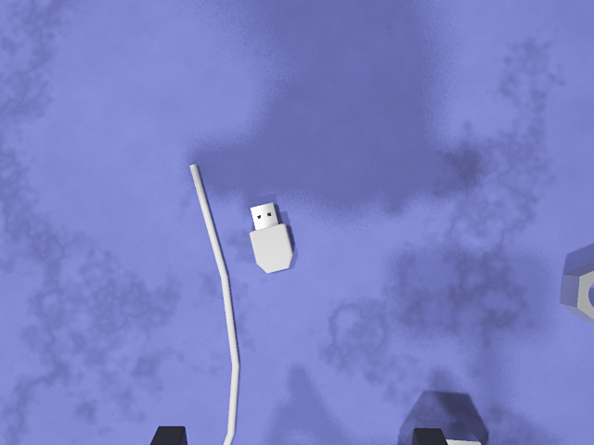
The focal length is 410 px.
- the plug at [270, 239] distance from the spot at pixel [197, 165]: 0.057 m
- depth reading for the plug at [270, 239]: 0.207 m
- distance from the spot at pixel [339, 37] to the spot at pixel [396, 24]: 0.031 m
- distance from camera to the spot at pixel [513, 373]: 0.210 m
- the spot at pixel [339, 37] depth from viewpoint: 0.221 m
